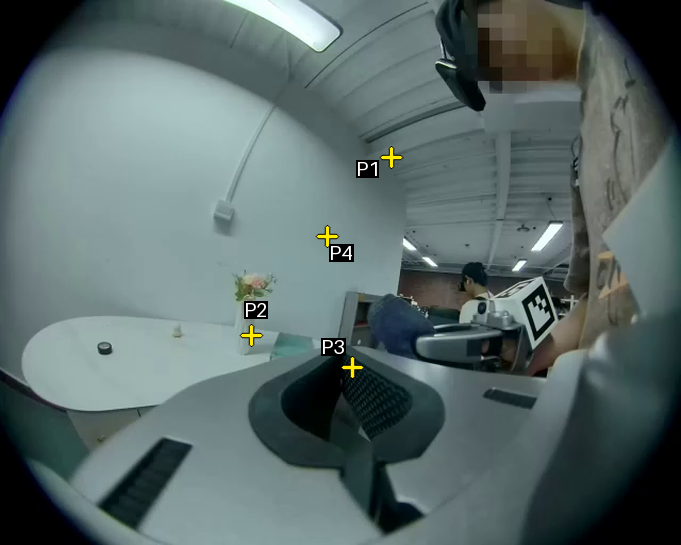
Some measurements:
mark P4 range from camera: 116.4 centimetres
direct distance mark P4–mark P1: 145.7 centimetres
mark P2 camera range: 52.1 centimetres
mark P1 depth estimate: 168.8 centimetres
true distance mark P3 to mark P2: 56.4 centimetres
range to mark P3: 9.2 centimetres
